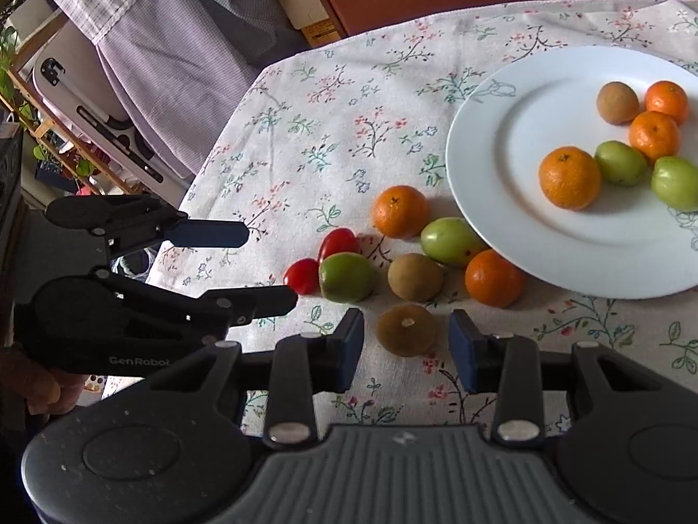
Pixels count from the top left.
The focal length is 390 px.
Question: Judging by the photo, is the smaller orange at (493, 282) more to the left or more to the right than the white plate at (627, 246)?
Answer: Left

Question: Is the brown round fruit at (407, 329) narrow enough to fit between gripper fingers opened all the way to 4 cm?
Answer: Yes

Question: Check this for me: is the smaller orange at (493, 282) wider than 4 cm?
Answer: No

